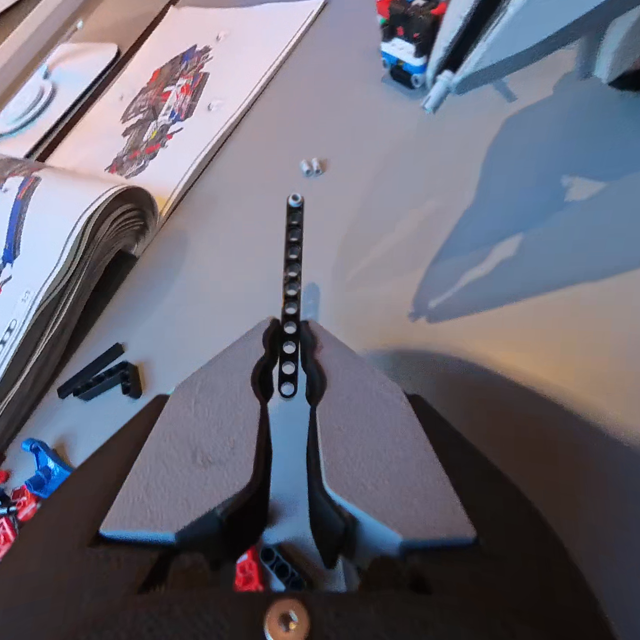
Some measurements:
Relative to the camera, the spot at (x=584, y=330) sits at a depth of sixteen centimetres.
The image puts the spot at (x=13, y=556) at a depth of five centimetres.
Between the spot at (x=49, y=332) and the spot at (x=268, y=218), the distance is fifteen centimetres.
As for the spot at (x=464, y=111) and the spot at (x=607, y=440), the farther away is the spot at (x=464, y=111).
